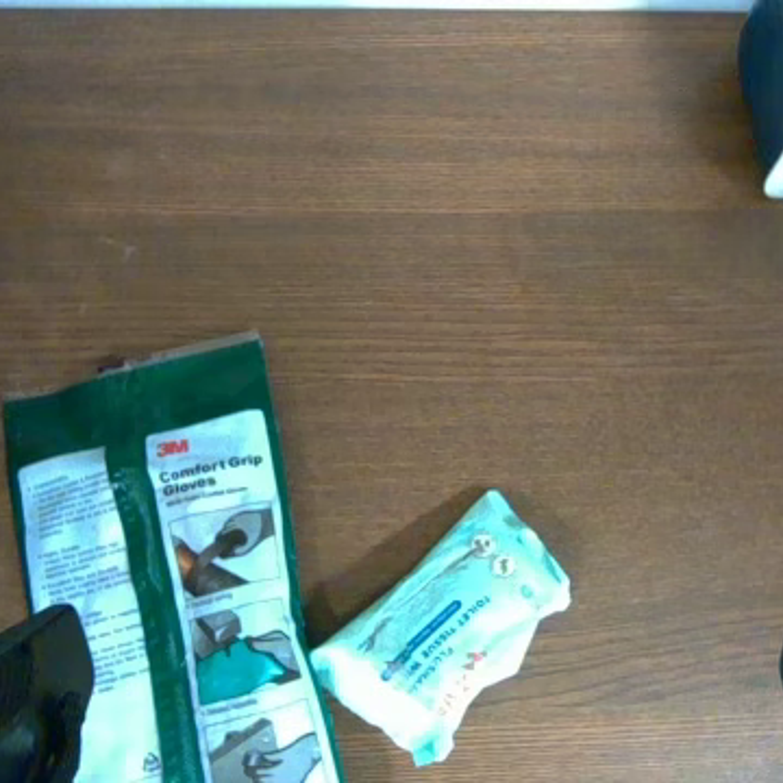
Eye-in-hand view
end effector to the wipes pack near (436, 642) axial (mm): 166
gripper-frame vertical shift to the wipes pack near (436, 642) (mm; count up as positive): -169
